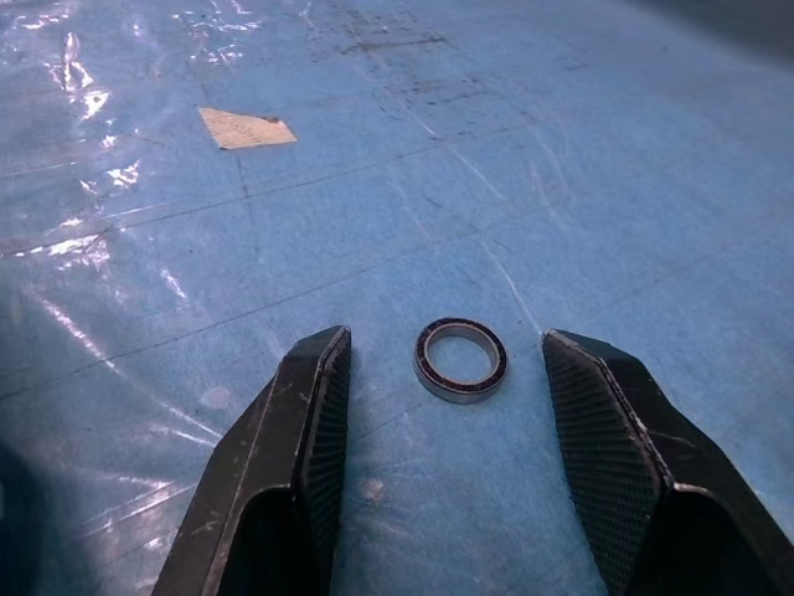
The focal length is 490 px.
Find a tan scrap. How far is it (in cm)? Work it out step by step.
Location: (246, 128)
Opposite edges: (206, 126), (294, 141)
Apparent size = sqrt((294 - 206)^2 + (141 - 126)^2) = 89 px
Real size ≈ 3.0 cm
Distance from the camera = focal length * real size / apparent size = 490 * 3.0 / 89 = 16.5 cm
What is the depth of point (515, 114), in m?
0.190
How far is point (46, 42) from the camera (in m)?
0.186
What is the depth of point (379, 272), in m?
0.122
